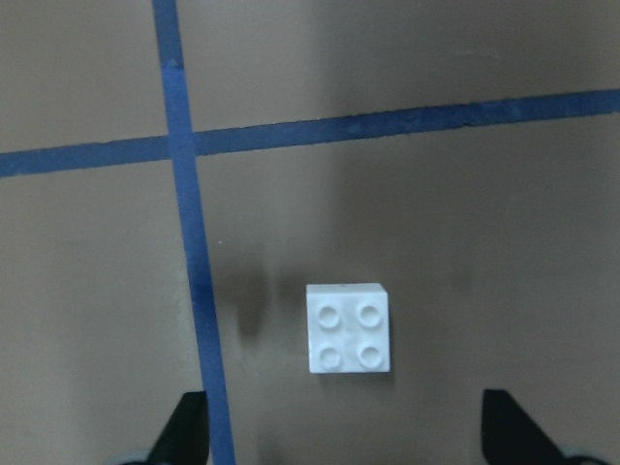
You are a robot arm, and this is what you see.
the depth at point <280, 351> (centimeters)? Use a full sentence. The camera is separated from point <280, 351> by 19.8 centimeters.
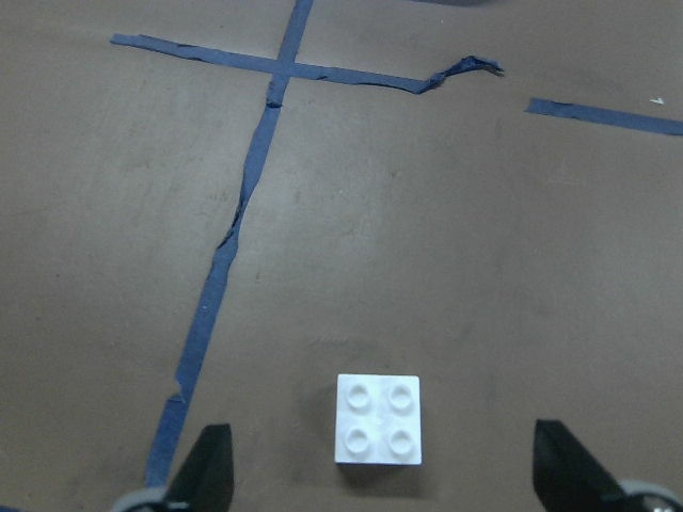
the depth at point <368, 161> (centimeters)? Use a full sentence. The camera is separated from point <368, 161> by 25.3 centimeters.
